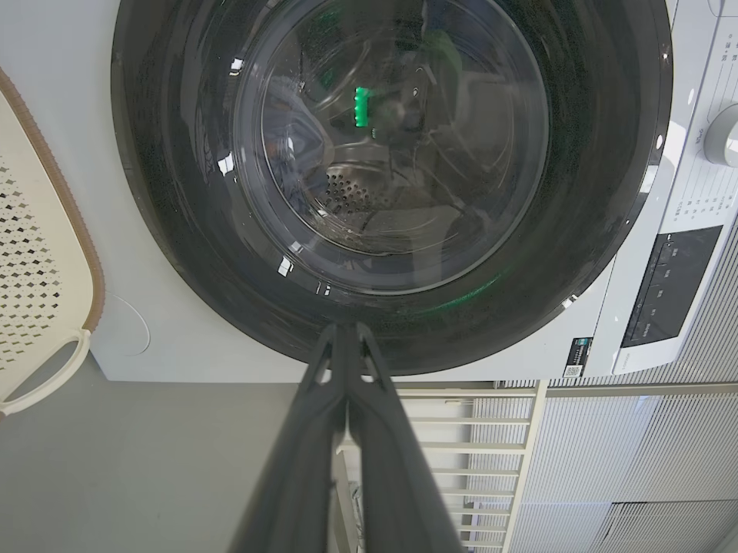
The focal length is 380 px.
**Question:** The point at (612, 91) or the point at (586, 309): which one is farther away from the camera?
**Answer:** The point at (586, 309).

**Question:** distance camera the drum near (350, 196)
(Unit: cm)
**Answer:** 39.1 centimeters.

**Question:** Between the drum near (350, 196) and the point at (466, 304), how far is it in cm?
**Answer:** 16.4 centimeters.

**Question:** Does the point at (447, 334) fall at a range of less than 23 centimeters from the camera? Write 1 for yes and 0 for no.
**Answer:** 0

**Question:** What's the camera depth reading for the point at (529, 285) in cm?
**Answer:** 36.4 centimeters.

